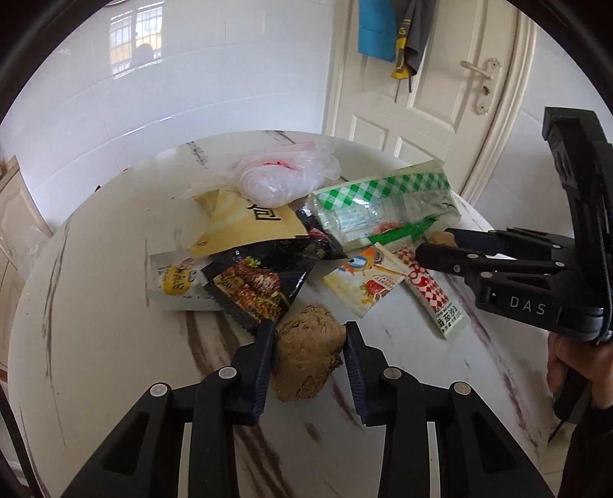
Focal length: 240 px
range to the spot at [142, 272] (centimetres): 15.7
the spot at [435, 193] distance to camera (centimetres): 19.7
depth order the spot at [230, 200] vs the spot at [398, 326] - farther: spot at [230, 200]
